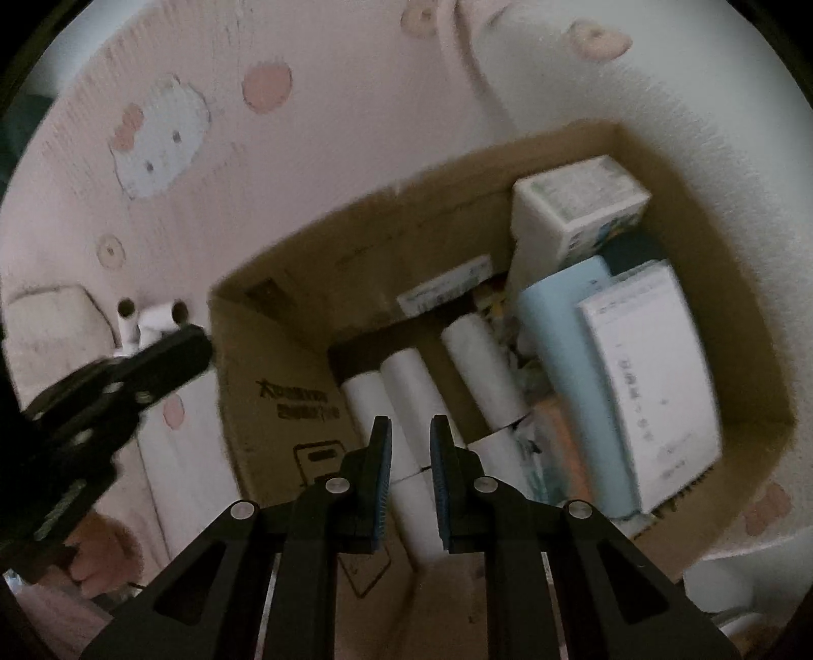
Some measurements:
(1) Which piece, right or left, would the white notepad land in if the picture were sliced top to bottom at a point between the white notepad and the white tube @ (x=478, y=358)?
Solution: right
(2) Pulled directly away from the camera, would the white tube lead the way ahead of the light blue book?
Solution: yes
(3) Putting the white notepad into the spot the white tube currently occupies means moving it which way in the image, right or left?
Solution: left
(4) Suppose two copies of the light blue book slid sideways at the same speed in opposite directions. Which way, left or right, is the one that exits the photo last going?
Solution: left
